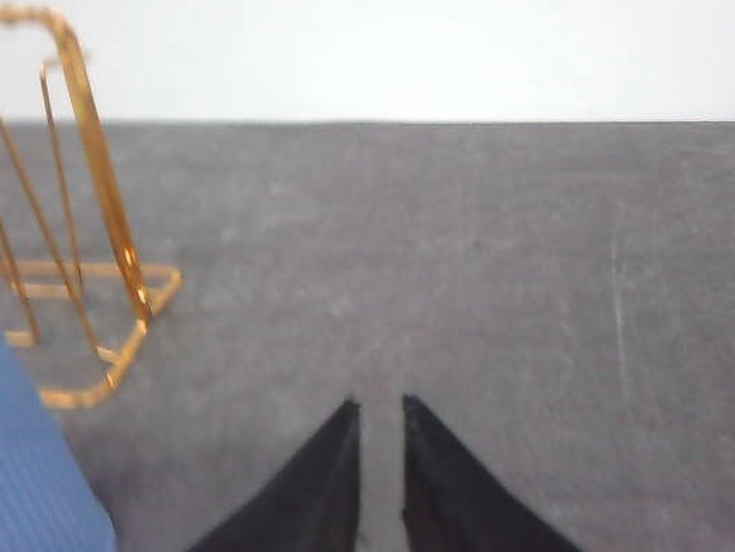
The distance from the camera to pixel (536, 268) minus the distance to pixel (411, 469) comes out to 319 mm.
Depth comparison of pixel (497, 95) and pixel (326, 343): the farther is pixel (497, 95).
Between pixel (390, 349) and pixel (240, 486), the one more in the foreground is pixel (240, 486).
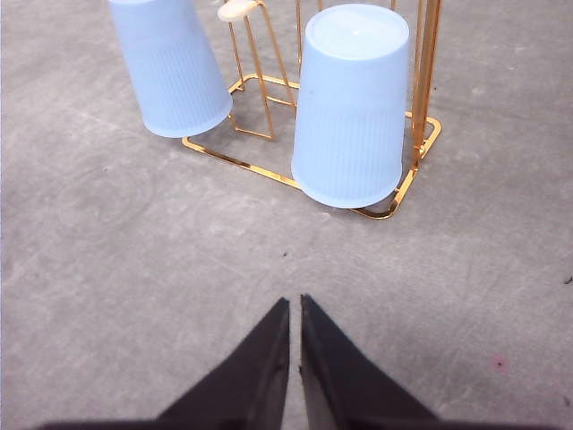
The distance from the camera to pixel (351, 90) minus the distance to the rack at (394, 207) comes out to -101 mm.
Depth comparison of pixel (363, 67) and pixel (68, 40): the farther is pixel (68, 40).
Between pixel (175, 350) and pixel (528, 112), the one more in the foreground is pixel (175, 350).
